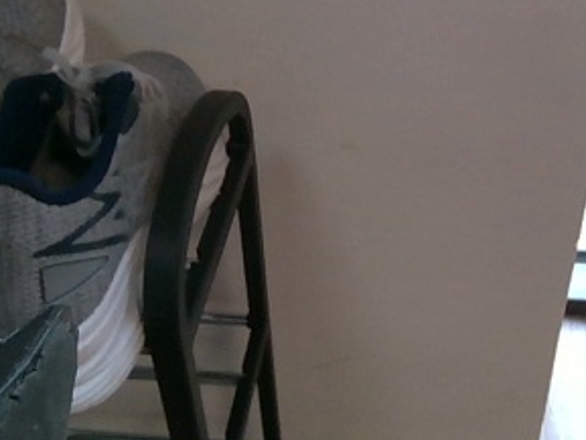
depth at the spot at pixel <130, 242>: 0.369 metres
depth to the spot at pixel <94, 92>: 0.372 metres
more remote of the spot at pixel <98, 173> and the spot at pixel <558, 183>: the spot at pixel <558, 183>
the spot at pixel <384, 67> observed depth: 0.522 metres
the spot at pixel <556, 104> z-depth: 0.523 metres
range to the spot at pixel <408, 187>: 0.578 metres
